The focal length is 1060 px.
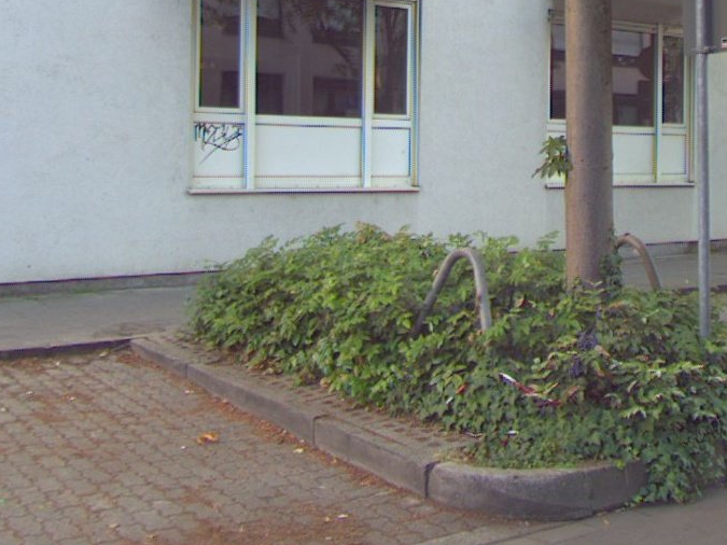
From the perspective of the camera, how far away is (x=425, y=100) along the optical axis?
12.0m

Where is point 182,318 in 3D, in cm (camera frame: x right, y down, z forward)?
(-128, 30, 780)

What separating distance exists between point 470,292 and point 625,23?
915cm

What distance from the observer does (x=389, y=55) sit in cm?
1387

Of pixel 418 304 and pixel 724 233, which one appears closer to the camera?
pixel 418 304

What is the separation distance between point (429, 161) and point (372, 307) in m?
6.22

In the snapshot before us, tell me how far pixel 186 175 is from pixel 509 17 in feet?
14.7

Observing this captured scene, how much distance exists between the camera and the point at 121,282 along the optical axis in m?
10.3

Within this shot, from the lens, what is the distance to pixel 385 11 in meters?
13.8

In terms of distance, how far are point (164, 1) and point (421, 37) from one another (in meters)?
3.07

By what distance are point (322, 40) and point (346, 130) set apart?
3.50 metres

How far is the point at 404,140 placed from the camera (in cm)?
1201

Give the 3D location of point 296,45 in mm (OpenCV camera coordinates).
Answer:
(-935, -3051, 14699)

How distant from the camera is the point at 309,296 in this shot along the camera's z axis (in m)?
6.45

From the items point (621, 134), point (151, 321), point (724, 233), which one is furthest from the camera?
point (724, 233)

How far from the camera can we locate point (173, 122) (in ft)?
34.3

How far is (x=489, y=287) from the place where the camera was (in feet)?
19.7

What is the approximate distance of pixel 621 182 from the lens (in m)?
13.8

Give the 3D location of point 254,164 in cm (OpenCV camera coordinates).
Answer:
(-112, -109, 1107)

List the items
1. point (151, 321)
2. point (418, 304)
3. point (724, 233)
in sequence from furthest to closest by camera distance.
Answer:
point (724, 233) → point (151, 321) → point (418, 304)

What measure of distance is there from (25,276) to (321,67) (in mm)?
6062

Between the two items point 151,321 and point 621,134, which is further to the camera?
point 621,134
